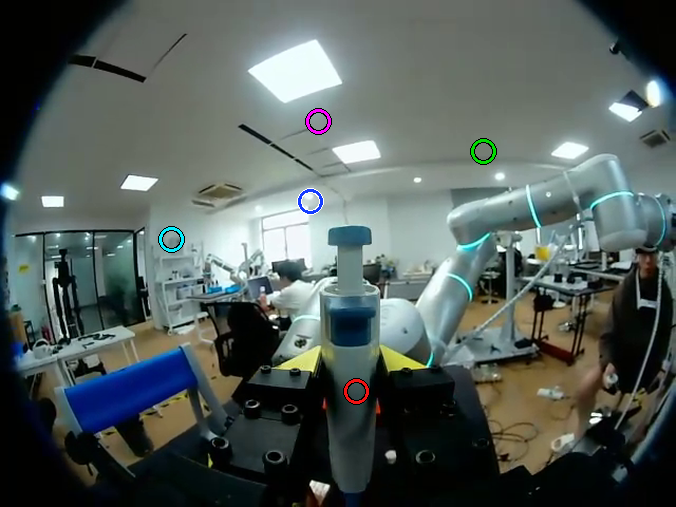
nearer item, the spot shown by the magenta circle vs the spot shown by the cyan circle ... The spot shown by the magenta circle.
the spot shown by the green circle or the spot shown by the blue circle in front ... The spot shown by the green circle.
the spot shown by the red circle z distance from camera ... 0.10 m.
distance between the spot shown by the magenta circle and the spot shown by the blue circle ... 3.13 m.
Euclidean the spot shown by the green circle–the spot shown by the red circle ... 3.95 m.
